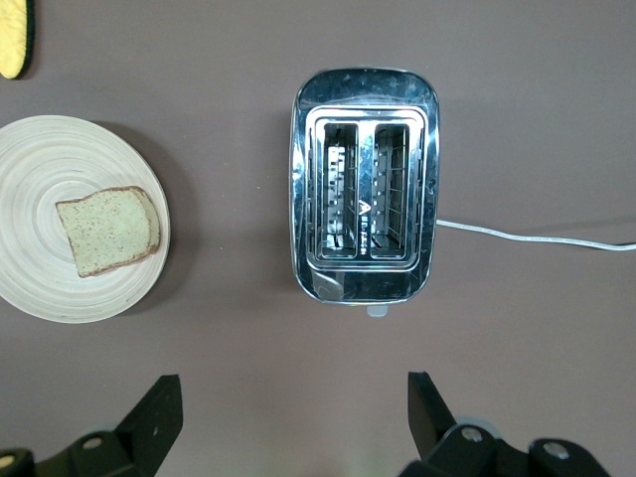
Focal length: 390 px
In this picture, how far from the camera is the spot at pixel x=30, y=343?

62.7 cm

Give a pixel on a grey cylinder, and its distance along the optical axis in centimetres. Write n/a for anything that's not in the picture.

n/a

Check: the toaster seen at x=365, y=212 nearer than 30 cm to camera? Return a boolean. Write n/a for anything that's not in the picture.

false

